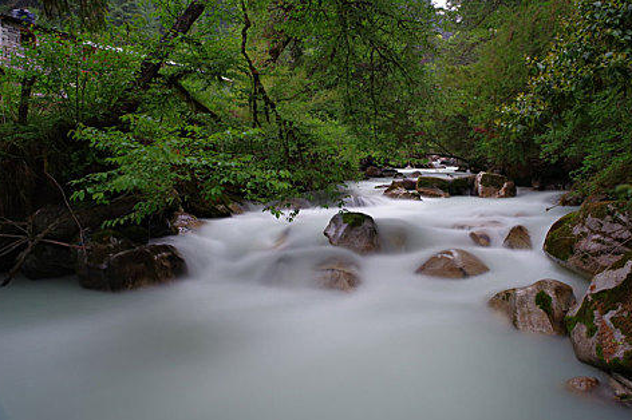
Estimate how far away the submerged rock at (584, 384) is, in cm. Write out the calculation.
Endpoints: (565, 384), (599, 384)
Real span ≈ 26.8 cm
Span in pixels = 599 - 565 = 34 px
Focal length ≈ 340 px
Distance = focal length * real span / span in pixels = 340 * 26.8 / 34 = 268.0 cm
